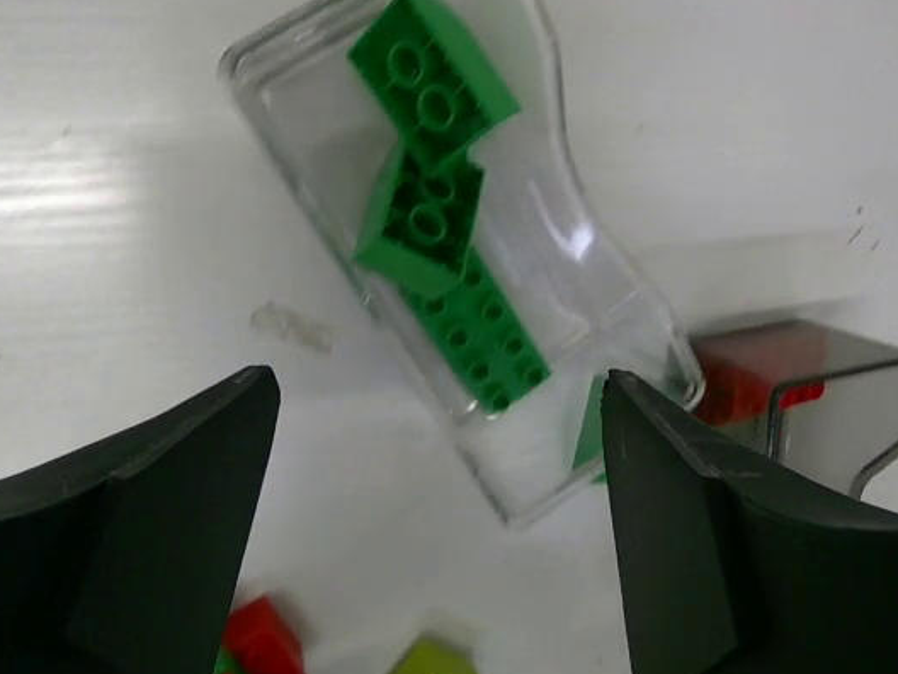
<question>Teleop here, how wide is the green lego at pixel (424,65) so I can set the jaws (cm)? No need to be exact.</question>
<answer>3 cm</answer>
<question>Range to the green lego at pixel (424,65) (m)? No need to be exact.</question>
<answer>0.20 m</answer>
